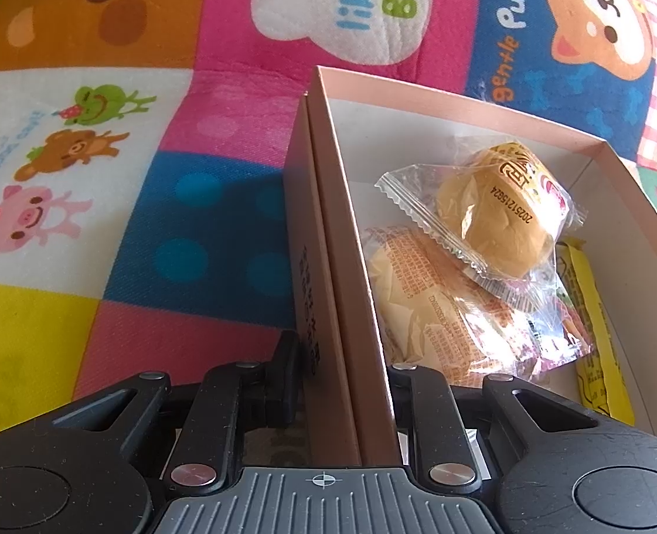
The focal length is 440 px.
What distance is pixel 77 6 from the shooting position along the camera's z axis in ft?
0.791

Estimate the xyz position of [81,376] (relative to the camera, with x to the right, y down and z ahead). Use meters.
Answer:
(-0.091, 0.042, 0.142)

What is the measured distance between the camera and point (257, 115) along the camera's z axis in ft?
0.843

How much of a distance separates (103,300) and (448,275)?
0.453 ft

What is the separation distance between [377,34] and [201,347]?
244mm

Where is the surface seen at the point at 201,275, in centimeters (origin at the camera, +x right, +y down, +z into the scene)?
(-5.3, 0.4, 18.0)

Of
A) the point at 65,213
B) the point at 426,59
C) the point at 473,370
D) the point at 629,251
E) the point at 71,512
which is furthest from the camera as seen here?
the point at 426,59

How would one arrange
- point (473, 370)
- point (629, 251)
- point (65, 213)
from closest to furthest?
1. point (473, 370)
2. point (65, 213)
3. point (629, 251)

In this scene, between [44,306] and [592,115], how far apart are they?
41.2 centimetres

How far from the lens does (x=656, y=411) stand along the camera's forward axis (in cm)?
16.9

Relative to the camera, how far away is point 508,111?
213 millimetres

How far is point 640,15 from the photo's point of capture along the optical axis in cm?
29.3

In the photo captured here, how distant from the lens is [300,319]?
0.157 meters

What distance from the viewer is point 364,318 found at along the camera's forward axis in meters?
0.105

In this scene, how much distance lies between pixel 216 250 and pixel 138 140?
0.319ft

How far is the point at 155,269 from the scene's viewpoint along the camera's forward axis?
0.177 meters

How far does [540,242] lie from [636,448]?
0.115 meters

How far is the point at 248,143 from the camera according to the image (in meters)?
0.238

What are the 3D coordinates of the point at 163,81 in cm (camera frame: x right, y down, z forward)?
(-11.4, -12.7, 27.0)

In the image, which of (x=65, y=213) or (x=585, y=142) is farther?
(x=585, y=142)

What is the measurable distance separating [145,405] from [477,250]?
13.5 centimetres

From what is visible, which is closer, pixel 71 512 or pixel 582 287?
pixel 71 512
